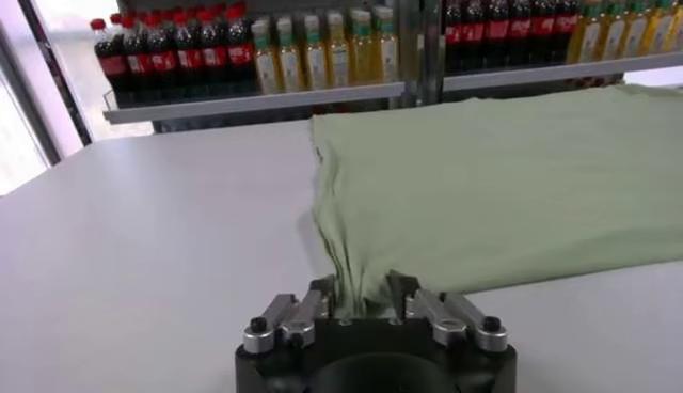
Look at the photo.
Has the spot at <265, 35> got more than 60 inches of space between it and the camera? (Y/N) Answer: N
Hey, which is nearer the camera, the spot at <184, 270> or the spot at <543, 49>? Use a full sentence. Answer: Comparing how far the spot at <184, 270> and the spot at <543, 49> are from the camera, the nearer is the spot at <184, 270>.
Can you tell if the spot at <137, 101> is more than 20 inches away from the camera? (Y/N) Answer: Y
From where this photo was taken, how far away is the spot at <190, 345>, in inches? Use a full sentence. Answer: The distance from the camera to the spot at <190, 345> is 8.0 inches.
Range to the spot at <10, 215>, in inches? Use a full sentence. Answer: The z-distance from the camera to the spot at <10, 215> is 12.8 inches.
